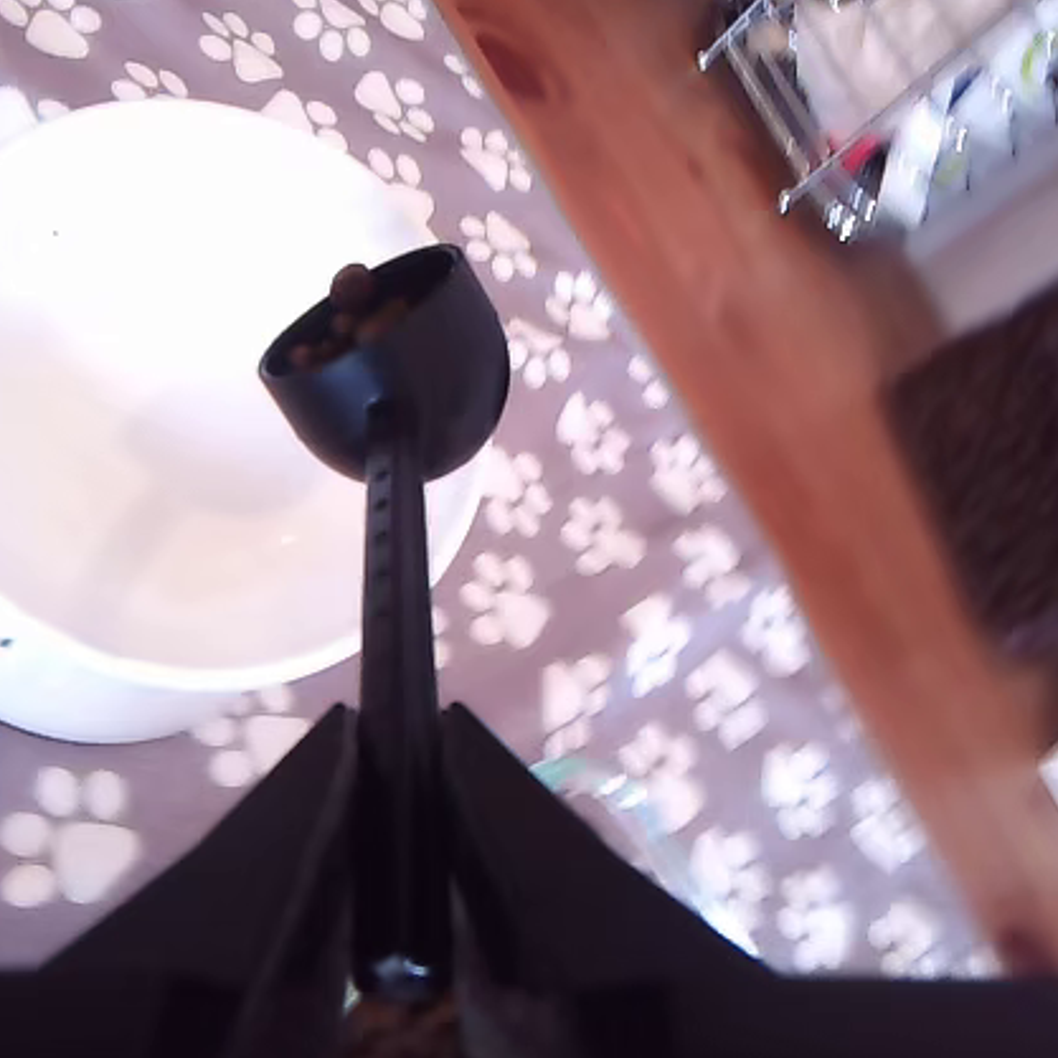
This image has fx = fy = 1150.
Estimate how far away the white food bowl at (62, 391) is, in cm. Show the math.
Actual span ≈ 14.5 cm
Opposite edges: (66, 738), (181, 102)
Apparent span = √((181 − 66)² + (738 − 102)²) = 646 px
Distance = focal length × actual span ÷ apparent span = 1150 × 14.5 ÷ 646 = 25.8 cm
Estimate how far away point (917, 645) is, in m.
0.470
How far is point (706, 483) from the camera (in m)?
0.431
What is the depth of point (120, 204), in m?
0.257
